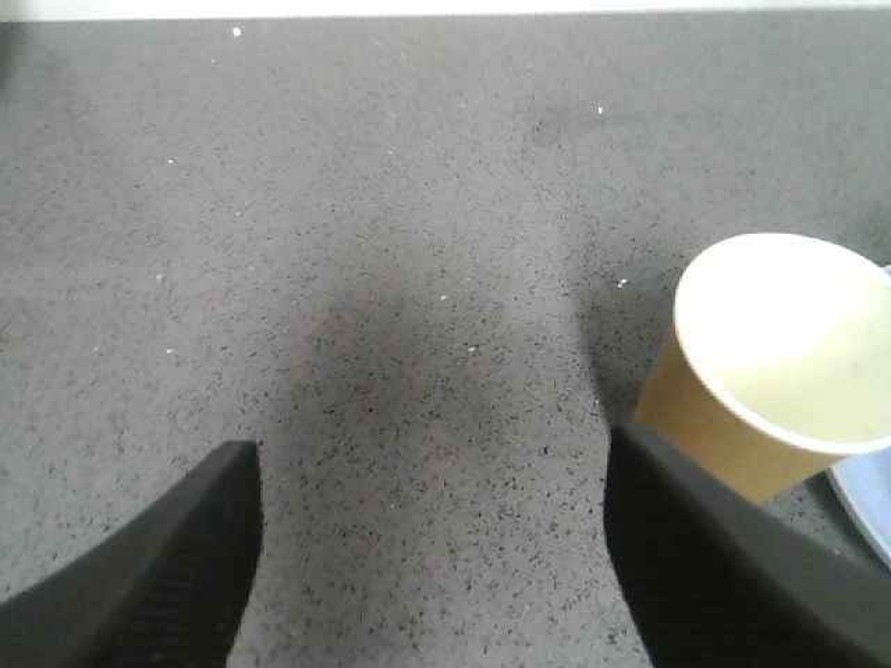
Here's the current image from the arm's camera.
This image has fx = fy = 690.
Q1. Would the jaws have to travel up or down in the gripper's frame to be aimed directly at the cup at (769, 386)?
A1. Move down.

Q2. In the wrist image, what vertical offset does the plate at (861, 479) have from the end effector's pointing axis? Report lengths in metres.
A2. Moving 0.124 meters down aligns it.

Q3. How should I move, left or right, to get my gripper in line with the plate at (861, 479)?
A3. Pretty sure it's right.

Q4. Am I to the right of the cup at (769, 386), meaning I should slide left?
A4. no

